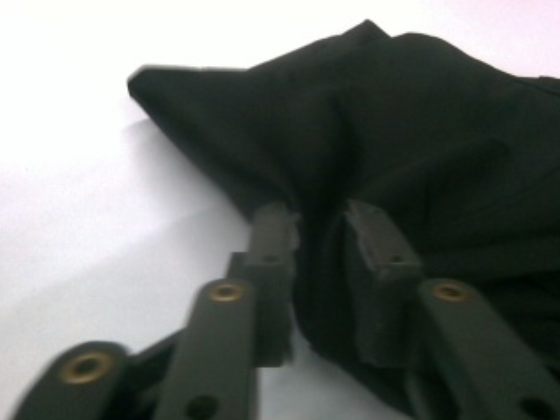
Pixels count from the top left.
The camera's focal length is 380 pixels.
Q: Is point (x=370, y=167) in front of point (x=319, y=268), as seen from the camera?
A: No
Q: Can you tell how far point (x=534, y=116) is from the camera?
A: Somewhere near 186mm.
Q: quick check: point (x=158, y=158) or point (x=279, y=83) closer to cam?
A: I'd say point (x=158, y=158).
